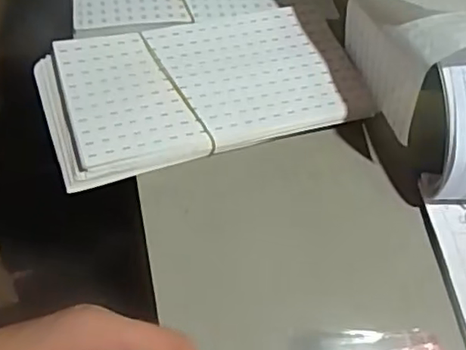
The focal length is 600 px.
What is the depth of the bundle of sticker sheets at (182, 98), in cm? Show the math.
Edge pixels: (47, 126), (344, 49)
Actual size ≈ 24.5 cm
Size in the image = sqrt((344 - 47)^2 + (126 - 49)^2) = 307 px
Distance = focal length * actual size / size in the image = 600 * 24.5 / 307 = 47.9 cm
